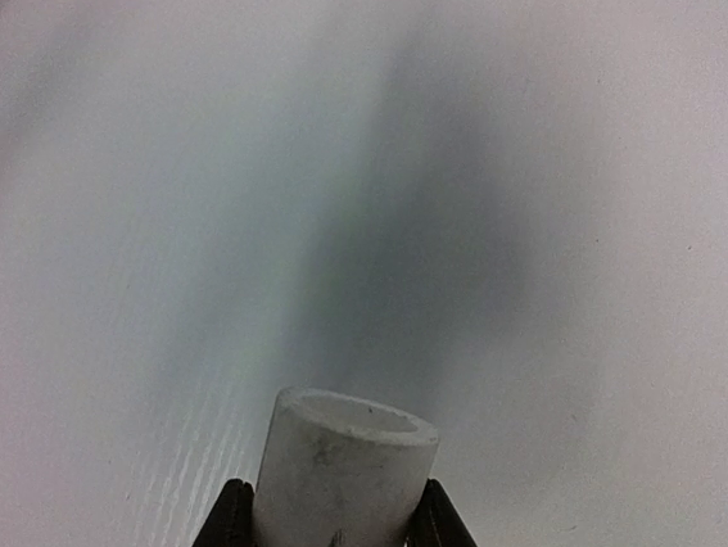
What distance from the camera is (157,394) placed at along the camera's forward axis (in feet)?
0.44

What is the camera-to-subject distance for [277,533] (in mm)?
71

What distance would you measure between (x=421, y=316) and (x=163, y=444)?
0.10m

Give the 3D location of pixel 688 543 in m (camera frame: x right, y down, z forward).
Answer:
(0.118, 0.097, 0.109)

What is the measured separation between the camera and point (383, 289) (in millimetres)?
133

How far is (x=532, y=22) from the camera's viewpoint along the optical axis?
14.3 centimetres

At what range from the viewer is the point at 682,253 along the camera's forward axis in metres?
0.12

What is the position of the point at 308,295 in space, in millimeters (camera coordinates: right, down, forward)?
(-17, 7, 134)

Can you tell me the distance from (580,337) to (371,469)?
0.280ft

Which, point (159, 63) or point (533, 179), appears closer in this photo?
point (533, 179)

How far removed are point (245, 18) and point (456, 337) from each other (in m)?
0.14

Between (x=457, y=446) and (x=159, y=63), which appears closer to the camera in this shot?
(x=457, y=446)

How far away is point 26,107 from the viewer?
16.1 centimetres

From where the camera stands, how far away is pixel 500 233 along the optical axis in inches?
5.19

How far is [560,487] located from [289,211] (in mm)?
123

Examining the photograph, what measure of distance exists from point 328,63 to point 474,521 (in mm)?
161

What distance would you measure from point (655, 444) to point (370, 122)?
0.472 ft

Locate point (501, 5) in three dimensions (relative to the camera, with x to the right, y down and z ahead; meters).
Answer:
(0.054, -0.104, 0.145)

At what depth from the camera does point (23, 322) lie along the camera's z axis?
14.3 cm

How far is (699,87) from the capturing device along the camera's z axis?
133mm
